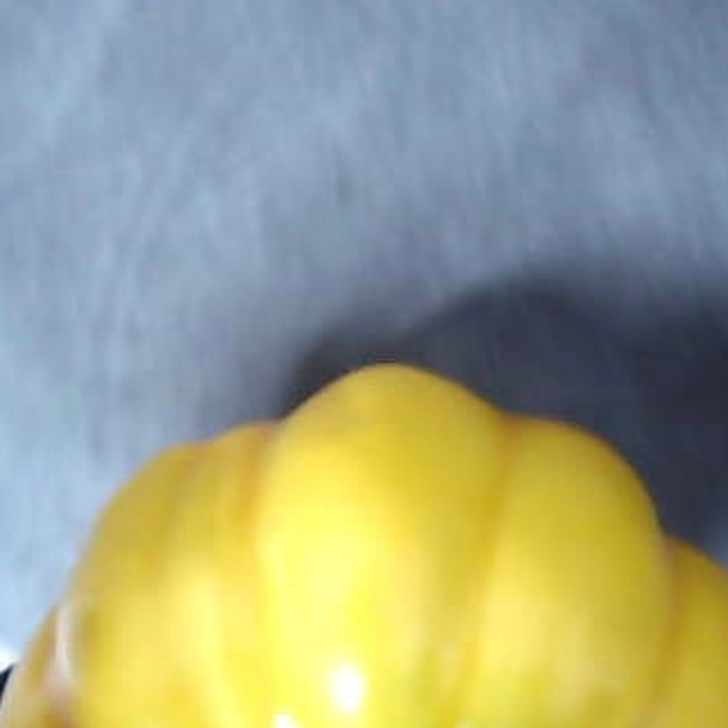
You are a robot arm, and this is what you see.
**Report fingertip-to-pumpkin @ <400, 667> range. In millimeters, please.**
44

